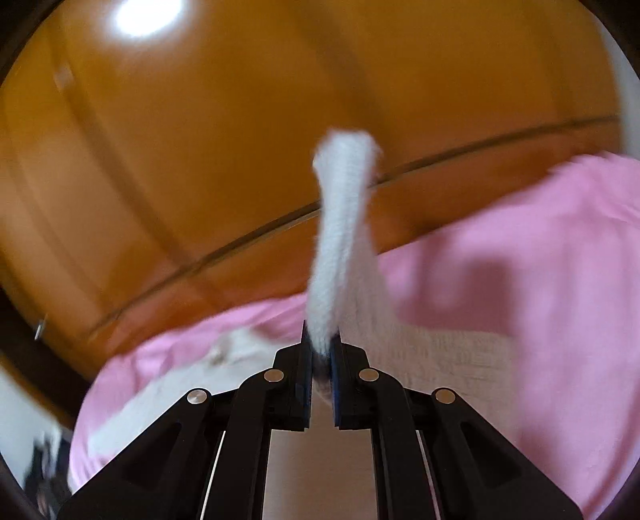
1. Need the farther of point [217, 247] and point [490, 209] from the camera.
point [217, 247]
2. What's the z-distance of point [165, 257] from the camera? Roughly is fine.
roughly 39 cm
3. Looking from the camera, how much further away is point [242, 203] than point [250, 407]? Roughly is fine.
roughly 27 cm
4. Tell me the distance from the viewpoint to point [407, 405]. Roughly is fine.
roughly 6 cm
